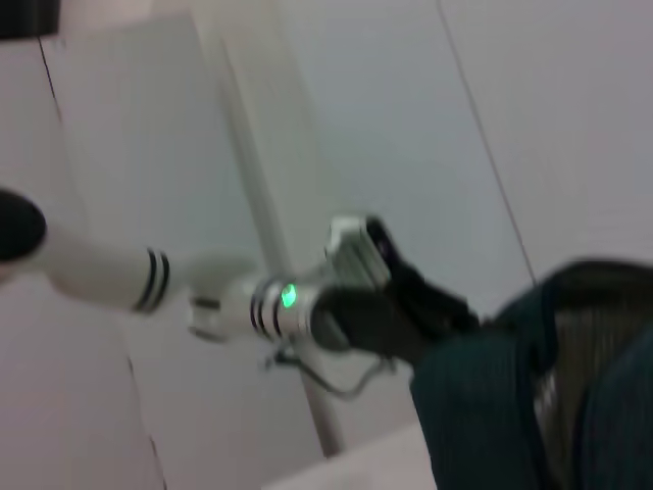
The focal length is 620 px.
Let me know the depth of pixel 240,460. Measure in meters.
Roughly 1.510 meters from the viewpoint.
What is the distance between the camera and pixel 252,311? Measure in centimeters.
The camera is 47.2 centimeters from pixel 252,311.
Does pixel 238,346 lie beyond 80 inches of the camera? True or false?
False.
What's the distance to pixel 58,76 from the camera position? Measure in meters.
Depth: 1.480 meters.
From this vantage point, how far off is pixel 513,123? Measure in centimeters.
71.5 centimeters or so.
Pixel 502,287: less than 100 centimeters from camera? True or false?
True.
